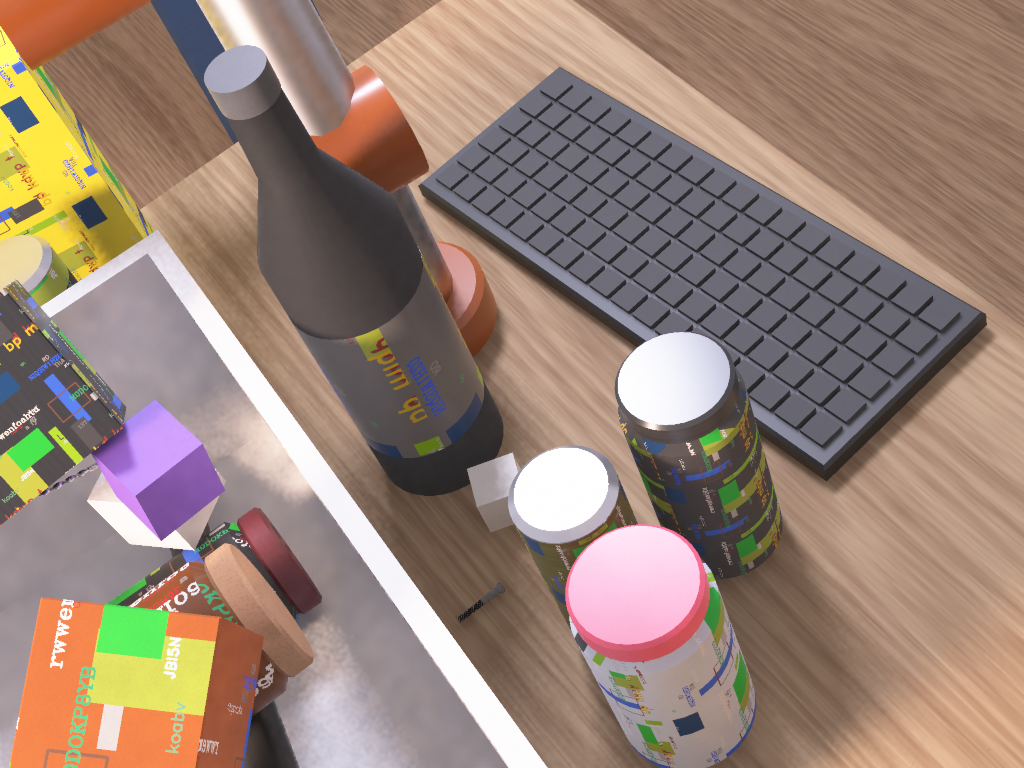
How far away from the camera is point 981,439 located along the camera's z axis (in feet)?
2.812

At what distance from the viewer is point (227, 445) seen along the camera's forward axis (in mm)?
986

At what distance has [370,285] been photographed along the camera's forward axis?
31.33 inches

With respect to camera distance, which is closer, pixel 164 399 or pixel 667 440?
pixel 667 440

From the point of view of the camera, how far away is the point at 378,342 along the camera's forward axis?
824 mm

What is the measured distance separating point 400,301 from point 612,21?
171.5cm

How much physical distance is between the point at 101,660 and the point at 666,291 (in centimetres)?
43.1

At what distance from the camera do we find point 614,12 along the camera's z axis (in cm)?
245.4

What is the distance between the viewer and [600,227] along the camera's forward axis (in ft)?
3.287

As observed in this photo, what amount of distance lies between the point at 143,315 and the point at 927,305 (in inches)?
17.01

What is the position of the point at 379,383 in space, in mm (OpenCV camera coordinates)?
(-69, 0, 848)

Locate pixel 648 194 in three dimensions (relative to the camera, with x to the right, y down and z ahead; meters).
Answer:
(0.084, -0.117, 1.004)

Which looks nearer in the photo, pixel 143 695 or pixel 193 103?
pixel 143 695

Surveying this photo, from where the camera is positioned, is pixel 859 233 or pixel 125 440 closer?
pixel 125 440

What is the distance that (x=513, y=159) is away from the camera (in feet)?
3.457

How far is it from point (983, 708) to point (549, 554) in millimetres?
221

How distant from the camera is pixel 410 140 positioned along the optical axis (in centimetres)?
86.5
